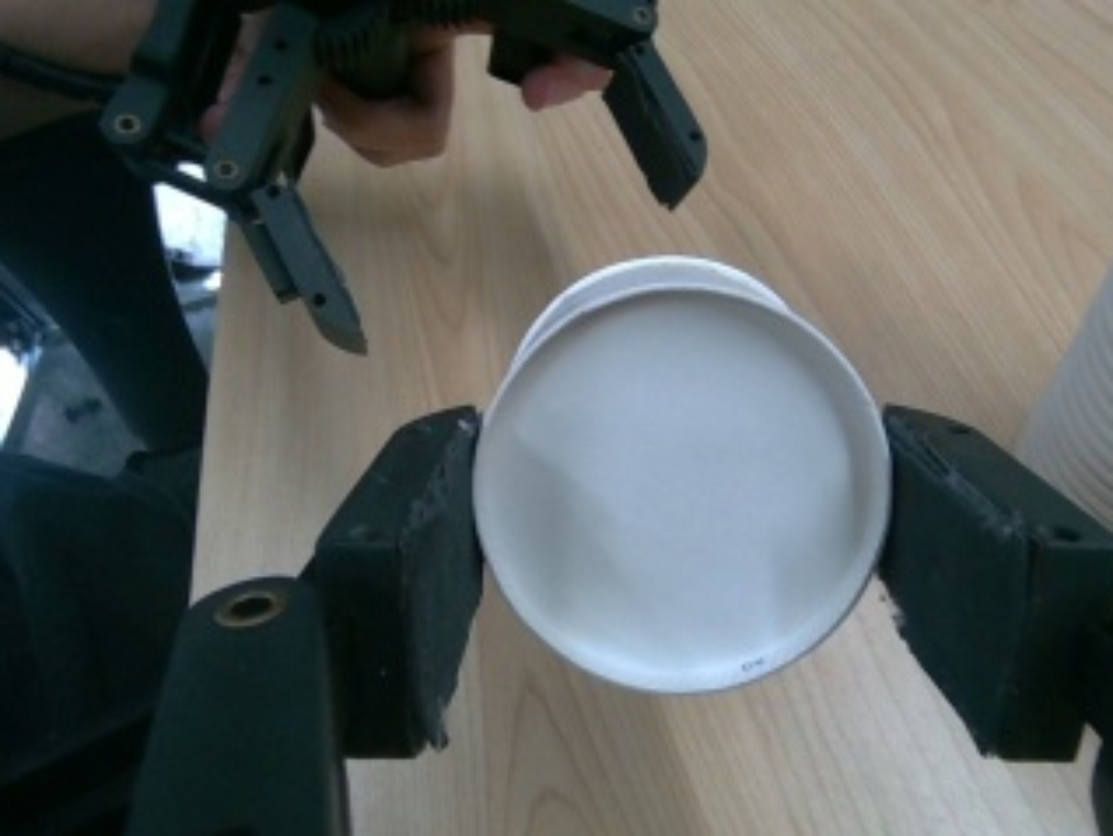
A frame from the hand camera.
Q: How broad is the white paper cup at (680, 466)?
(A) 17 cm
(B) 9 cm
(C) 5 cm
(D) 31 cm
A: C
